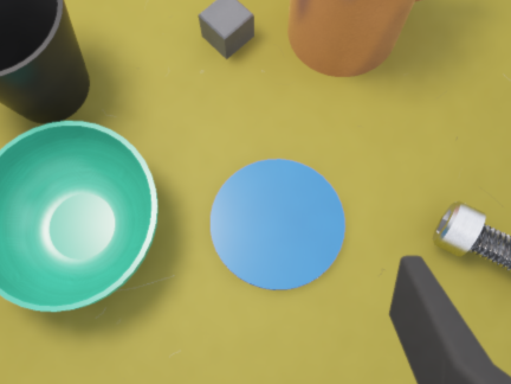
(1) With respect to the TCP, which is closer, the cup @ [4, 42] or the coaster @ [277, 224]?
Solution: The coaster
(2) Left or right of the gripper: the mug @ [348, 26]?
Solution: Right
(3) how much up/down does the arm need to go, in the gripper's frame, to face the mug @ [348, 26] straight on
Give it in cm.
Solution: Up by 0.4 centimetres
